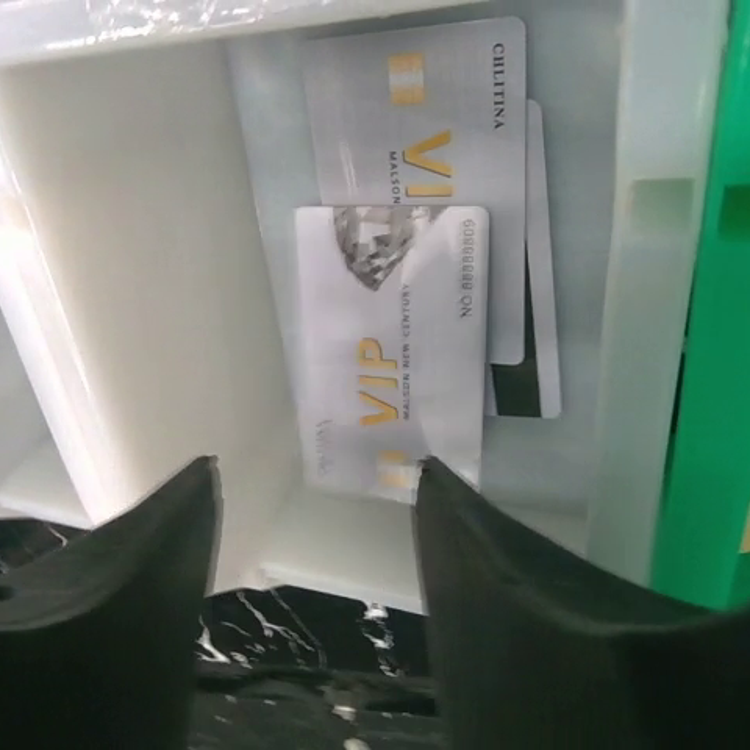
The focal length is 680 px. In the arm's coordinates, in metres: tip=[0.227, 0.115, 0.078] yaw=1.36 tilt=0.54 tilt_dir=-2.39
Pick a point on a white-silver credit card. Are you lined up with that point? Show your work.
White-silver credit card: at (416, 89)
Going straight down, the gripper lands at: (407, 344)
Offset right in the image ≈ -0.003 m
Offset up in the image ≈ 0.068 m
Image right, in the arm's axes = (cos(yaw), sin(yaw)) = (cos(1.36), sin(1.36)) = (0.209, 0.978)
Image up, in the arm's axes = (-sin(yaw), cos(yaw)) = (-0.978, 0.209)
Move = offset right · image right + offset up · image up = -0.003 · (0.209, 0.978) + 0.068 · (-0.978, 0.209) = (-0.067, 0.011) m
Target = tip + move = (0.227, 0.115) + (-0.067, 0.011) = (0.160, 0.126) m
Distance to move = √((-0.067)² + 0.011²) = 0.068 m
Lined up (within 0.02 m)? 0.068 ≥ 0.02, so no
